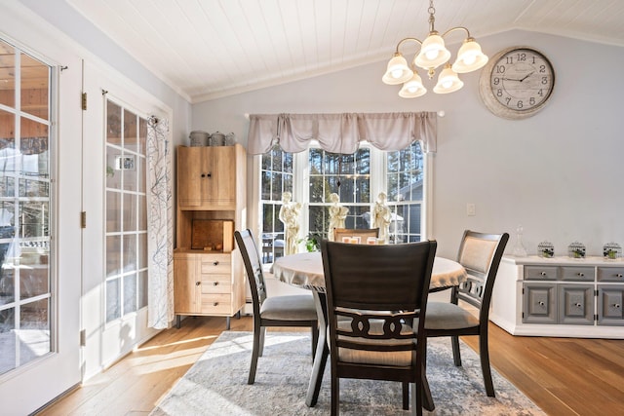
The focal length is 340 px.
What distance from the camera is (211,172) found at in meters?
3.26

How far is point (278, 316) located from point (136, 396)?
936 millimetres

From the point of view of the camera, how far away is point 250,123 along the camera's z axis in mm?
3623

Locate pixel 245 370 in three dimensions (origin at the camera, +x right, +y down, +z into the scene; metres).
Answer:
(-0.45, 1.11, 2.30)

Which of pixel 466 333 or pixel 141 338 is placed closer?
pixel 466 333

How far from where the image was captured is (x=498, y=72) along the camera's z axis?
3.48 m

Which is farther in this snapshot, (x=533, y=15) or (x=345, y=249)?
(x=533, y=15)

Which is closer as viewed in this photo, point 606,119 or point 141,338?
point 141,338

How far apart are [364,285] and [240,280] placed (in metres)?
2.23

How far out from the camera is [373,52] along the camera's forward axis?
3459mm

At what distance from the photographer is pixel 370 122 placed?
3.49 metres

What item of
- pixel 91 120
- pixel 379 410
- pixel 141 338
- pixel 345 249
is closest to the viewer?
pixel 345 249

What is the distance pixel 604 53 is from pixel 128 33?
442cm

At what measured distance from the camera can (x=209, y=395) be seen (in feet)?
6.53

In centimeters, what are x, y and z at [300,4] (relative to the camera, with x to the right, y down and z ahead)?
(-8, -147, 243)

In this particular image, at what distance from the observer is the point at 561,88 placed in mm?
3465

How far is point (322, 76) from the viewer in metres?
3.62

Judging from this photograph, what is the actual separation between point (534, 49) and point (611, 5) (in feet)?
2.13

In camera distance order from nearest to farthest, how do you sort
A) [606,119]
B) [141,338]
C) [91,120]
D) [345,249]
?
1. [345,249]
2. [91,120]
3. [141,338]
4. [606,119]

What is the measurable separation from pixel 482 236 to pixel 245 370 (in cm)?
184

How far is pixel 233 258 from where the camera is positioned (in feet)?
10.5

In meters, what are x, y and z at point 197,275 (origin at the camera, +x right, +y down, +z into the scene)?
(-1.07, 0.63, 3.14)

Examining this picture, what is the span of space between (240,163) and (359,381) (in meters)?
2.21
